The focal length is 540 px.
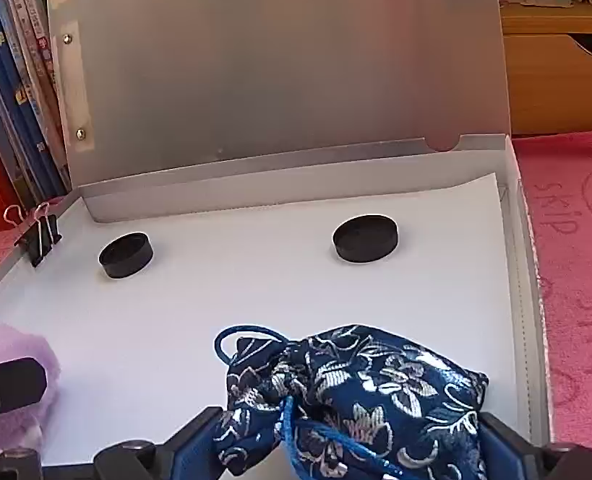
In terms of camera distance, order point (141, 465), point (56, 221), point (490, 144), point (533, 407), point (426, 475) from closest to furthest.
point (141, 465) → point (426, 475) → point (533, 407) → point (490, 144) → point (56, 221)

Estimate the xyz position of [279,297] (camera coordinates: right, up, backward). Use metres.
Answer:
(-0.008, -0.027, -0.260)

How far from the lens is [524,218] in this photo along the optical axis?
0.21 meters

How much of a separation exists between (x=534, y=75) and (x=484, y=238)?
0.13 meters

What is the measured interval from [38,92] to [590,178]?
40.6cm

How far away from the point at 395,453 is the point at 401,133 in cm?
22.8

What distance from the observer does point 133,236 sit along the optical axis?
329 mm

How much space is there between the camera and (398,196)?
0.996ft

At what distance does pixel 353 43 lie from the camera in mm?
301

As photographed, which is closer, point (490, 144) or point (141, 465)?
point (141, 465)

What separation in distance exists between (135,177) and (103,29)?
0.372 ft

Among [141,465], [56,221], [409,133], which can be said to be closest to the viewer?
[141,465]

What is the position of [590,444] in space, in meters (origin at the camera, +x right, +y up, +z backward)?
(0.100, -0.069, -0.154)

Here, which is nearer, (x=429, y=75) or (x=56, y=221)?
(x=429, y=75)

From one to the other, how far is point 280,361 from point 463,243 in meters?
0.15

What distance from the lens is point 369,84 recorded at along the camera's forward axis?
0.998 ft

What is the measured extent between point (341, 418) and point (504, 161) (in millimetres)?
208

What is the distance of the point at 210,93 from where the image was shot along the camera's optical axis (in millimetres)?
340

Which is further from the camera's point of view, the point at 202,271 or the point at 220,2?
the point at 220,2

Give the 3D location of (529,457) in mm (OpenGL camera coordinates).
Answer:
(45, -42, -91)

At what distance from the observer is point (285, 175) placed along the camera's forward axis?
321 mm

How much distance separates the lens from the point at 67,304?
11.83 inches

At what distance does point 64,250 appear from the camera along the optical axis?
0.35 metres
